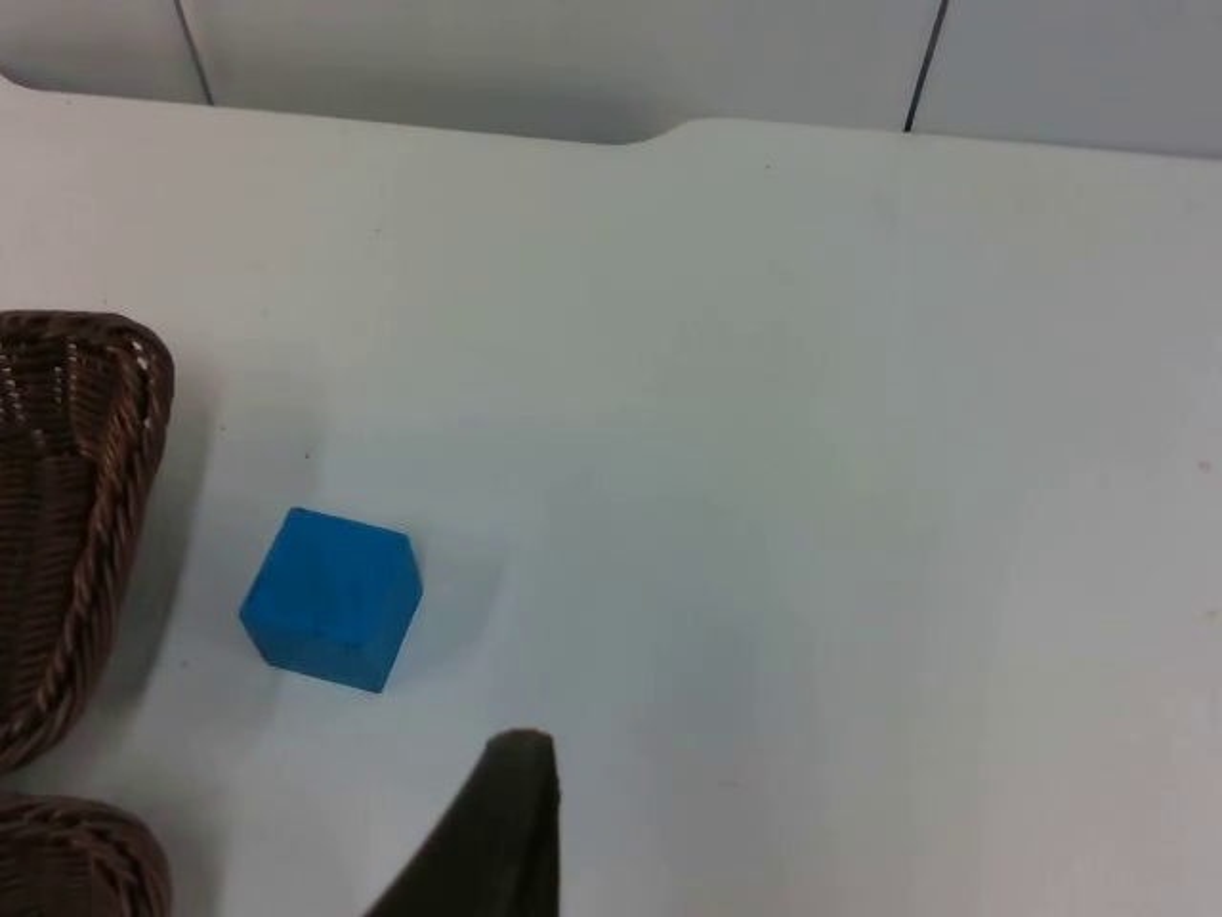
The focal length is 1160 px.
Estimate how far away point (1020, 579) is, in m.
0.498
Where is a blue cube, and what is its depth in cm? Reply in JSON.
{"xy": [331, 597], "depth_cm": 43.4}
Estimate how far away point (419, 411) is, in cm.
53.8
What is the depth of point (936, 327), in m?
0.570
